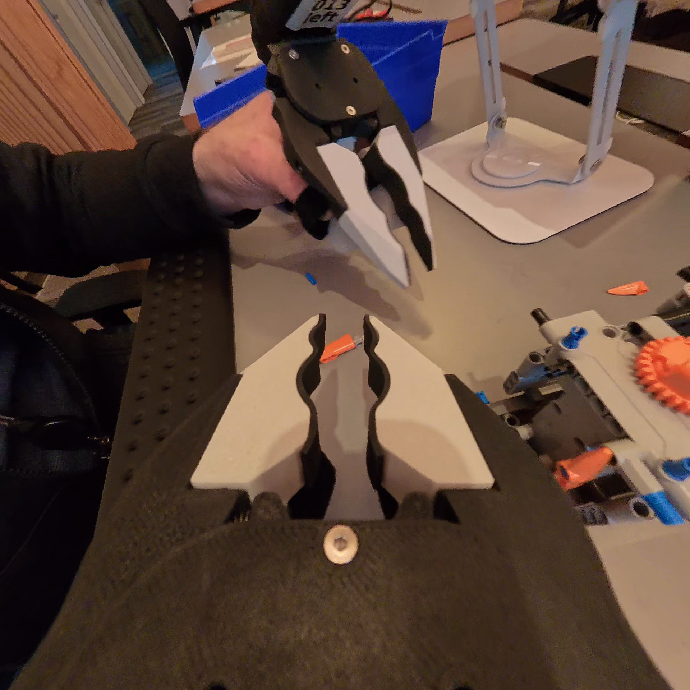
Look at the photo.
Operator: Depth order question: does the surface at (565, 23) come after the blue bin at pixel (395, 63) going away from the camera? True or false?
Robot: true
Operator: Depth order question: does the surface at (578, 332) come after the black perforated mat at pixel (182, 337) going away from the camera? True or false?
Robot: false
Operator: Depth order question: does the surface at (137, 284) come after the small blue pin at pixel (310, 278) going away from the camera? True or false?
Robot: true
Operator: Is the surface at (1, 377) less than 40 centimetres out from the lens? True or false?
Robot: true
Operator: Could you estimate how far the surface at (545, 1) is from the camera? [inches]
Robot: 80.2 inches
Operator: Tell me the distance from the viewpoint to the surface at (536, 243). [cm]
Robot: 27.2 centimetres
